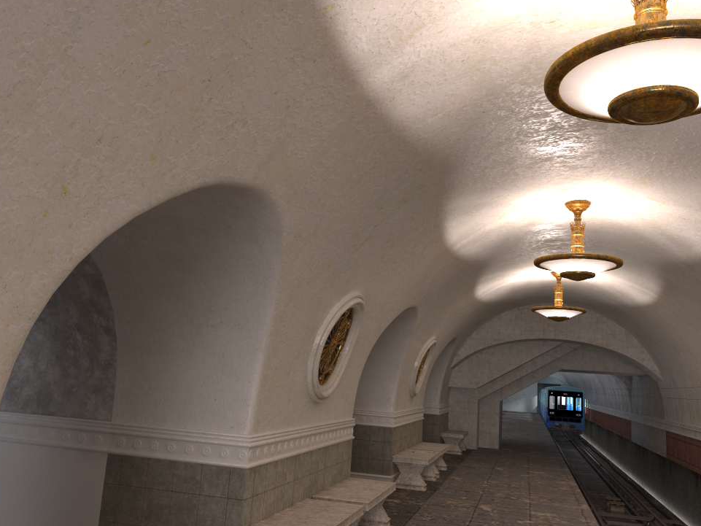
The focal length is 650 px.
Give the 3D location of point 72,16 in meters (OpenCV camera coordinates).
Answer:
(-0.98, -0.87, 2.28)

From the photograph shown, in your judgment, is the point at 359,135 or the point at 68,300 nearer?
the point at 359,135

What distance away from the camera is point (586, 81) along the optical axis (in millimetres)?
3078

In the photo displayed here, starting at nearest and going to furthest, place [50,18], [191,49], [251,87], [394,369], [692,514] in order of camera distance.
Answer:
[50,18] → [191,49] → [251,87] → [394,369] → [692,514]

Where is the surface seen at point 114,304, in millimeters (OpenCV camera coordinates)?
(-2025, 356, 5549)

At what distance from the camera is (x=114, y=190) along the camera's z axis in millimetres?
2959

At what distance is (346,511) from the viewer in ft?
20.1

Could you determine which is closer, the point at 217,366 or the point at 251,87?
the point at 251,87

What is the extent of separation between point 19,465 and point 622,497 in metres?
17.0

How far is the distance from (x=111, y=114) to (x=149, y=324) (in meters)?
3.12

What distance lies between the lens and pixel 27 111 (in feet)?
7.74

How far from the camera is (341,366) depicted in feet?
23.9

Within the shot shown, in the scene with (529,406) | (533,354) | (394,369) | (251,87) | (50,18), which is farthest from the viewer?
(529,406)

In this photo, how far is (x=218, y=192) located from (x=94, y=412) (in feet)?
8.83

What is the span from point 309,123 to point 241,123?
0.59 metres

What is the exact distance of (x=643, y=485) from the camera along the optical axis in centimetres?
2009

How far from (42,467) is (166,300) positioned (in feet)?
6.24

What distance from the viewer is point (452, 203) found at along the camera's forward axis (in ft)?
22.4

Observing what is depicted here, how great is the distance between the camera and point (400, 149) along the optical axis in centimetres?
500

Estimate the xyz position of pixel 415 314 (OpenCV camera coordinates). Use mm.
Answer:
(1019, 801, 10160)

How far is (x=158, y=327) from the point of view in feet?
18.0

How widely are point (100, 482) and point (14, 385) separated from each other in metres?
1.26

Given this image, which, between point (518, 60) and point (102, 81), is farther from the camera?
point (518, 60)
